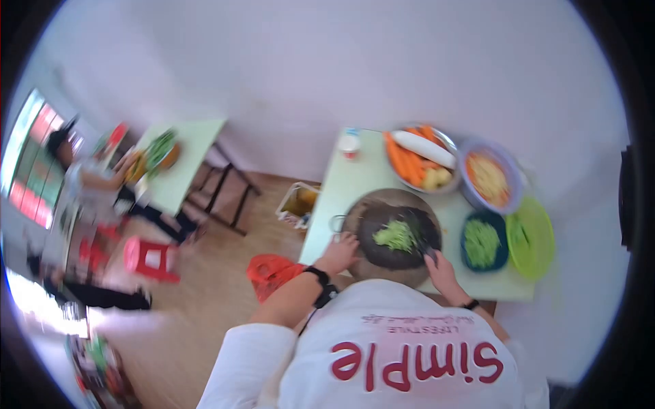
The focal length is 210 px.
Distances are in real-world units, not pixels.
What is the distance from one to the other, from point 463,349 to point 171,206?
1.588 meters

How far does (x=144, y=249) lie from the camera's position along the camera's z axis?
1.183 metres

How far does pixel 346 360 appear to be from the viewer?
0.162m

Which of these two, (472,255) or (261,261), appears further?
(261,261)

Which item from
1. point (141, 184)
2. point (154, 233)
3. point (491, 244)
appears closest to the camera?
point (491, 244)

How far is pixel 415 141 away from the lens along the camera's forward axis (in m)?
0.645

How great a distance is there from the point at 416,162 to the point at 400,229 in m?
0.242

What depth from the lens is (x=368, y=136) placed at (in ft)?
2.812

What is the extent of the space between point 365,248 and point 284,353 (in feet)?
1.530

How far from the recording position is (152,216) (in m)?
1.098

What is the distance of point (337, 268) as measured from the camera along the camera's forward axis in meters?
0.484

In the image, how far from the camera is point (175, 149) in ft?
3.075

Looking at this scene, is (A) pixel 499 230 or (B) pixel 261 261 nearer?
(A) pixel 499 230

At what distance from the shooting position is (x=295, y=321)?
0.320m

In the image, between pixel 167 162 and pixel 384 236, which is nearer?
pixel 384 236

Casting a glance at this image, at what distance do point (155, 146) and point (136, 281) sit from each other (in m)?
1.242

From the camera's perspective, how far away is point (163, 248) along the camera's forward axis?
130.6 cm

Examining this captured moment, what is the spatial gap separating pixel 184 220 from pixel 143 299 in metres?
0.916

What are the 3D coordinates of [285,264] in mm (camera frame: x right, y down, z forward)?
(-187, 402, 1208)

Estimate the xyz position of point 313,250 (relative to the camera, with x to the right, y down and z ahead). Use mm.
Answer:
(-7, 166, 653)

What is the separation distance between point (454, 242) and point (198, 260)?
1570mm

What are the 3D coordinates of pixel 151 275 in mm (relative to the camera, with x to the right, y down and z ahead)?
(-1345, 636, 1228)

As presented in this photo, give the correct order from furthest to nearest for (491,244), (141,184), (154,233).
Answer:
(154,233) → (141,184) → (491,244)
